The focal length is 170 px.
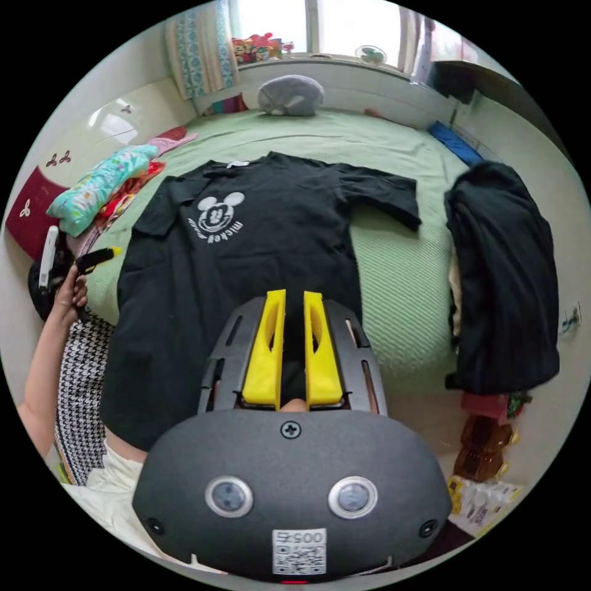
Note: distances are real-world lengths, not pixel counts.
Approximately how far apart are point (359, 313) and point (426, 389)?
8.08 inches

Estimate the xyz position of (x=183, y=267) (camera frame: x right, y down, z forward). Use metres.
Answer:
(-0.219, -0.062, 0.284)

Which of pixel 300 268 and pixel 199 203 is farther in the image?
pixel 199 203

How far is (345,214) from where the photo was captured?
11.42 inches

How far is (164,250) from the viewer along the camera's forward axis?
0.992ft

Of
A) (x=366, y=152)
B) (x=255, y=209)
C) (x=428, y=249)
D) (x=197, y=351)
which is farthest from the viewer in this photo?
(x=366, y=152)

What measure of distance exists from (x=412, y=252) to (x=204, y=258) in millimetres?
385

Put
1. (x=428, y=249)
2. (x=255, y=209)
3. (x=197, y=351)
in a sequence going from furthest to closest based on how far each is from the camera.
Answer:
(x=255, y=209) → (x=428, y=249) → (x=197, y=351)

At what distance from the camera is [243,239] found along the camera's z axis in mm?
296

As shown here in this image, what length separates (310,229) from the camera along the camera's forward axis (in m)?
0.289

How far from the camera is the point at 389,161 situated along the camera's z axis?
1.298 ft

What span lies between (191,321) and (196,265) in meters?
0.106

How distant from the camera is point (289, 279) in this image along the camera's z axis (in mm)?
256

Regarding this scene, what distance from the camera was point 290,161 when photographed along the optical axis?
0.384m

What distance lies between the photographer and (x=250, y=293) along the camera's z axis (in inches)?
9.91

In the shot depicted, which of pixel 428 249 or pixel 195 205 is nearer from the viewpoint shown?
pixel 428 249

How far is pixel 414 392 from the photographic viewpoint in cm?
23.5

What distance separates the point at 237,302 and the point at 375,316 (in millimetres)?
205

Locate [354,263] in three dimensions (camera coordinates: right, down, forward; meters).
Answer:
(0.093, -0.058, 0.260)

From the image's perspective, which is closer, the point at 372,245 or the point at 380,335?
the point at 380,335

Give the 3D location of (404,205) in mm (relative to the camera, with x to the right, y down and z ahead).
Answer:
(225, -196, 285)

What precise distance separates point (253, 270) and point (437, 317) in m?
0.310

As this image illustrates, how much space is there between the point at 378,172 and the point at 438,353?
1.450 feet
